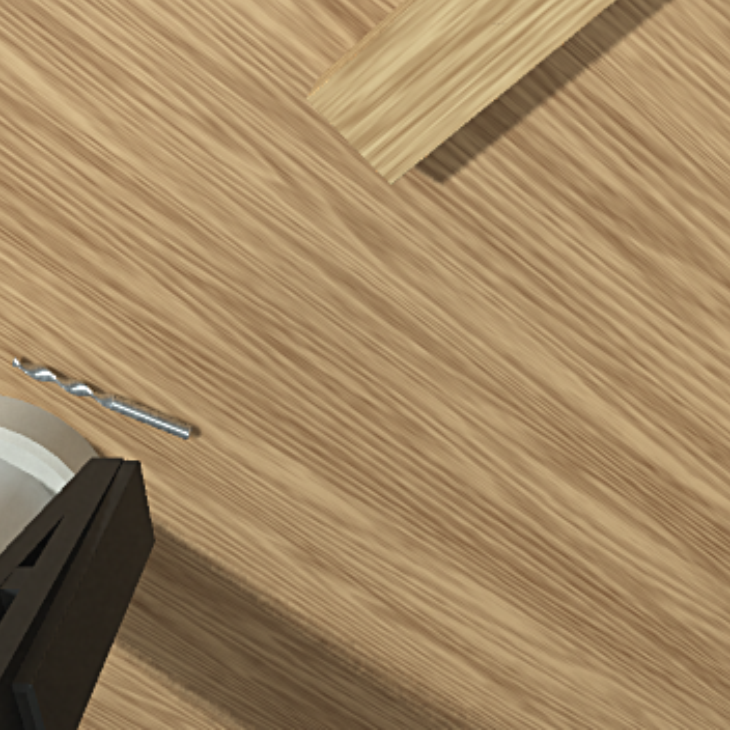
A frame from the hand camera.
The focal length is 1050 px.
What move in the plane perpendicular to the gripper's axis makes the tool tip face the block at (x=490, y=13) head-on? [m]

Shift 0.002 meters right and 0.006 meters up.

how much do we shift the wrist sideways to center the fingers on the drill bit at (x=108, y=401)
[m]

Looks like 0.144 meters left.

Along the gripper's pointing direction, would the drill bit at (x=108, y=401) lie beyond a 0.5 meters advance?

No

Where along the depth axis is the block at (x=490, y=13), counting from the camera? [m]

0.308 meters or so.

